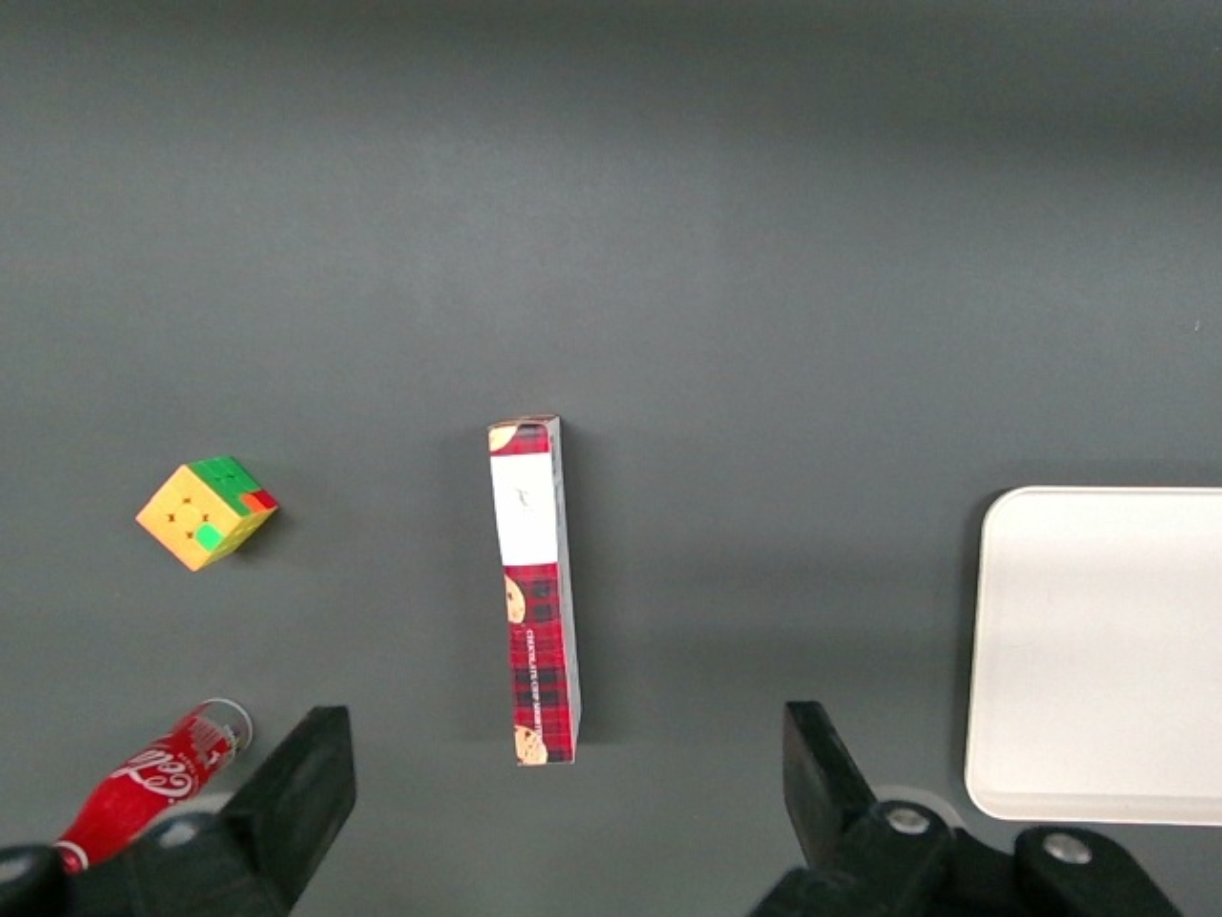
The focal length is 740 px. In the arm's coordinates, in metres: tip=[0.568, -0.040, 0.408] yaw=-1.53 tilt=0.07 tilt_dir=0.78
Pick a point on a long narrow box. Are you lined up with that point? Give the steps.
Long narrow box: at (533, 589)
Going straight down, the gripper lands at: (624, 477)
Gap right in the image ≈ -0.058 m
Gap up in the image ≈ -0.064 m
Image right, in the arm's axes = (cos(yaw), sin(yaw)) = (cos(-1.53), sin(-1.53)) = (0.041, -0.999)
Image up, in the arm's axes = (-sin(yaw), cos(yaw)) = (0.999, 0.041)
Move = gap right × image right + gap up × image up = -0.058 × (0.041, -0.999) + (-0.064) × (0.999, 0.041) = (-0.066, 0.055) m
Goal = tip + move = (0.568, -0.040) + (-0.066, 0.055) = (0.502, 0.015) m
Distance to move = √((-0.066)² + 0.055²) = 0.086 m
Lined up (within 0.02 m)? 0.086 ≥ 0.02, so no
